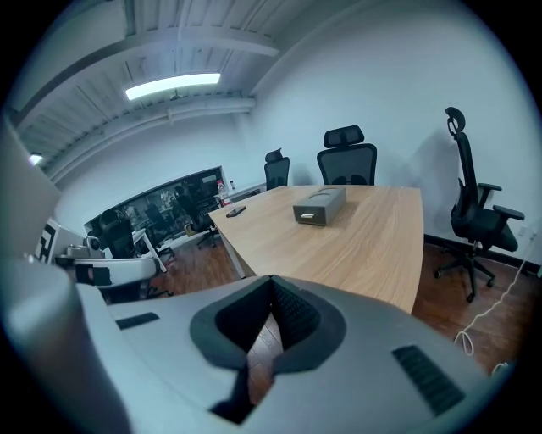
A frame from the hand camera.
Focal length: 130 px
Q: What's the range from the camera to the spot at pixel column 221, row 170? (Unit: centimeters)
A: ~276.8 cm.
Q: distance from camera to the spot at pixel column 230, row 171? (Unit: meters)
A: ~2.857 m.
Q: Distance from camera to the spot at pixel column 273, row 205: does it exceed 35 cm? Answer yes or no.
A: Yes.
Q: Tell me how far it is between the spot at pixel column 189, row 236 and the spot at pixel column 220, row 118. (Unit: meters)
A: ~2.823 m.
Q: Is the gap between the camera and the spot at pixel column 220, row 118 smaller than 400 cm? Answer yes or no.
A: Yes.
